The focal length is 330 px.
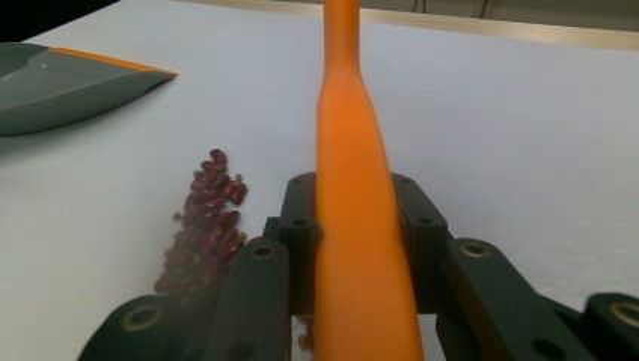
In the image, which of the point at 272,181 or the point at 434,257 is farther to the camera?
the point at 272,181

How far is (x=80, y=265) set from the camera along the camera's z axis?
0.530ft

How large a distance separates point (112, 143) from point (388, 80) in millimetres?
213

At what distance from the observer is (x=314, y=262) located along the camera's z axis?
7.7 centimetres

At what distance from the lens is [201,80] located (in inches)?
11.42

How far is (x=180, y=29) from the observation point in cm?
38.5

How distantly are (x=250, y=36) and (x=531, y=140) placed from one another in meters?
0.285

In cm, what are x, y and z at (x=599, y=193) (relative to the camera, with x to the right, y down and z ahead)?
(14.7, 0.7, 17.0)

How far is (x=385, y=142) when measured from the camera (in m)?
0.211

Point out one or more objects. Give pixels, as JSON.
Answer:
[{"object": "grey dustpan", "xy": [61, 84]}, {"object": "brush", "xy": [350, 136]}]

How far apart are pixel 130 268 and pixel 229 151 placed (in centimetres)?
9.1

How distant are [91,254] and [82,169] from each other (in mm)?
79

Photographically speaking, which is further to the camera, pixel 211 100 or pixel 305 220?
pixel 211 100

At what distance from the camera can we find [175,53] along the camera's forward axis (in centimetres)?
33.7

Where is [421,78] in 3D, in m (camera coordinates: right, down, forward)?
(0.082, -0.081, 0.263)

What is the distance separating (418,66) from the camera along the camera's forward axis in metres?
0.278

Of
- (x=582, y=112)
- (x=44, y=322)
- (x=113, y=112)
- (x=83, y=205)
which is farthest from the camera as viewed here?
(x=113, y=112)

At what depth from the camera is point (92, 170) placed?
0.699ft
